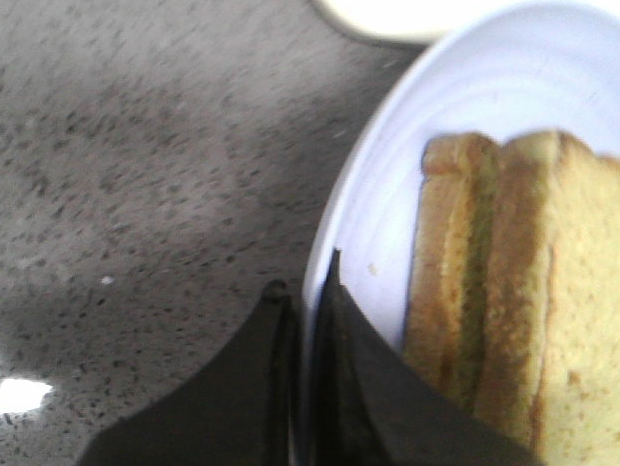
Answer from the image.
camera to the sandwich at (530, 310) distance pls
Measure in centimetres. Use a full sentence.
Relative to the camera, the sandwich at (530, 310) sits at a depth of 14.4 cm.
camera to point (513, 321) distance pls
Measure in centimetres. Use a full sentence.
Relative to the camera, point (513, 321) sits at a depth of 14.8 cm.
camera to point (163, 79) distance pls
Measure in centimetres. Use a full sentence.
Relative to the camera, point (163, 79) sits at a depth of 16.8 cm.
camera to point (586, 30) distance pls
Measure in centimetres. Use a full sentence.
Relative to the camera, point (586, 30) sits at a depth of 17.0 cm.
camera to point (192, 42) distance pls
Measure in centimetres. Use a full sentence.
Relative to the camera, point (192, 42) sits at a depth of 17.2 cm.
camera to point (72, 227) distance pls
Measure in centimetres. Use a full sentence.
Relative to the camera, point (72, 227) sits at a depth of 15.8 cm.
